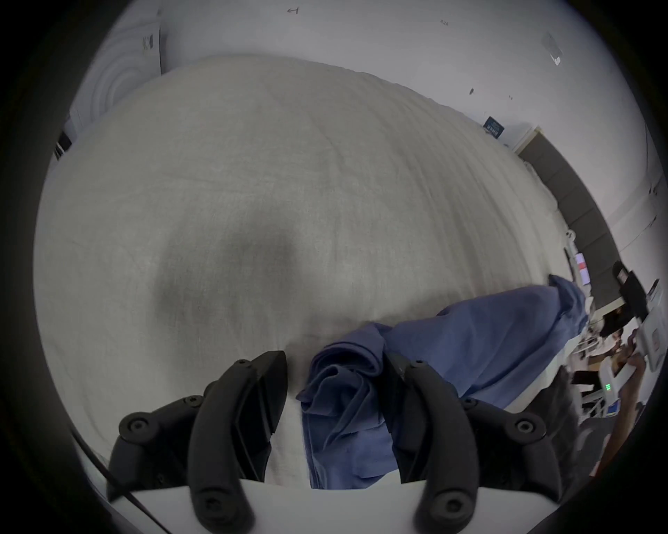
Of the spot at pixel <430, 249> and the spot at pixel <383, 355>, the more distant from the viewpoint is the spot at pixel <430, 249>.
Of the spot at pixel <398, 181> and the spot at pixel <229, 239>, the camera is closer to the spot at pixel <229, 239>.
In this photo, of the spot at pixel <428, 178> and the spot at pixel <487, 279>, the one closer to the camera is the spot at pixel <487, 279>.
